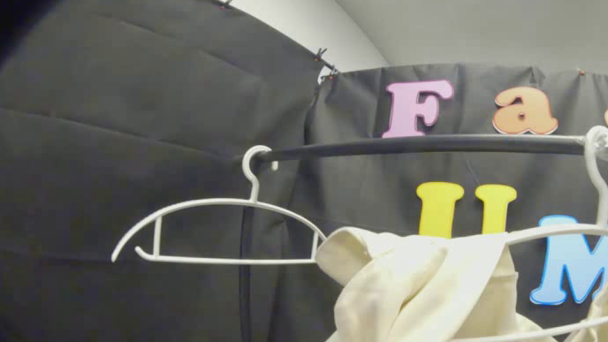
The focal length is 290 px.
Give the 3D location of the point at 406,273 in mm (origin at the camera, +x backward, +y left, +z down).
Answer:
(-121, -49, 56)

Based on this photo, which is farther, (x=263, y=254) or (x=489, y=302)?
(x=263, y=254)

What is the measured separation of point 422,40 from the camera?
228.0cm

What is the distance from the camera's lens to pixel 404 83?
1.113m

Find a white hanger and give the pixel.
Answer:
[575,231]

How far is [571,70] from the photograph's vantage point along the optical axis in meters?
0.680

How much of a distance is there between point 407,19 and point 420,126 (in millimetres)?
1841

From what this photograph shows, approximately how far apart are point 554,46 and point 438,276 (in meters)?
2.772

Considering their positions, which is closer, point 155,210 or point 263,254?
point 155,210

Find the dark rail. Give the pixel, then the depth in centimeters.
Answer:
(434, 147), 26.6 centimeters

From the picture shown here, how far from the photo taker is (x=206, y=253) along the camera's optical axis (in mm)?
874

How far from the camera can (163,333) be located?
692 millimetres

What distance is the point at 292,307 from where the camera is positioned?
3.056 feet

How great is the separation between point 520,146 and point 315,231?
38.5 cm

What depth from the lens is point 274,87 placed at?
1.186 meters

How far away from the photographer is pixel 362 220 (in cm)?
98.2

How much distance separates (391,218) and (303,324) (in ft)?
1.790

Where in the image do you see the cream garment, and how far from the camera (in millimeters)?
(434, 307), 107 millimeters

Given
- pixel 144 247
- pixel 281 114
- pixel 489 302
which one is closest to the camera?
pixel 489 302

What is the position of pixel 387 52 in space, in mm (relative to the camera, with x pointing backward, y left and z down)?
(-2614, -760, -1423)
